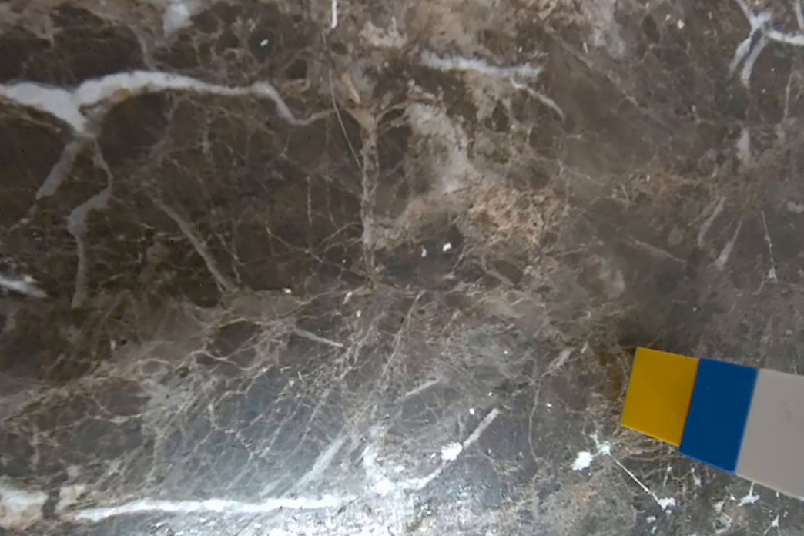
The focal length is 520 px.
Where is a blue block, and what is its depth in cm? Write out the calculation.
Pixel: (725, 383)
Edge pixels: (706, 463), (729, 364)
Size in the image = sqrt((729 - 706)**2 + (463 - 364)**2) = 102 px
Real size ~ 3.2 cm
Distance = focal length * real size / size in the image = 520 * 3.2 / 102 = 16.3 cm
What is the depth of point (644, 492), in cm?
22.9
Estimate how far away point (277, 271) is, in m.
0.161
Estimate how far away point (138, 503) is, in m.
0.154
